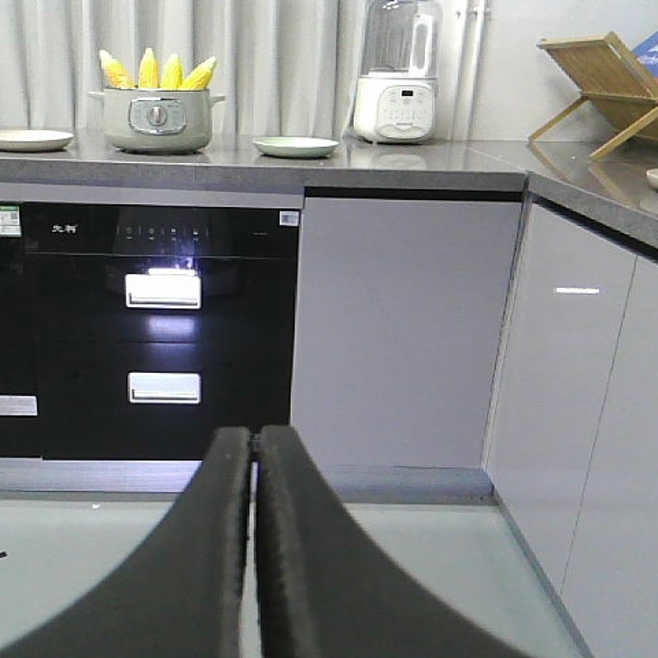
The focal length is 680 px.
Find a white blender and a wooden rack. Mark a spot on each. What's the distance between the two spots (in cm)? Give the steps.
White blender: pixel (398, 76), depth ≈ 174.8 cm
Wooden rack: pixel (618, 84), depth ≈ 160.2 cm
Offset across the image ≈ 49.0 cm
Depth offset = 174.8 − 160.2 = 14.6 cm
Distance = √(offset across the image² + depth offset²) = √(49.0² + 14.6²) = 51.1 cm
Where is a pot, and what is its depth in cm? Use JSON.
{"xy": [155, 122], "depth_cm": 142.7}
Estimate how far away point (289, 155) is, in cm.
147.5
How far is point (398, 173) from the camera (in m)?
1.389
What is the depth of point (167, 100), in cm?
142.3
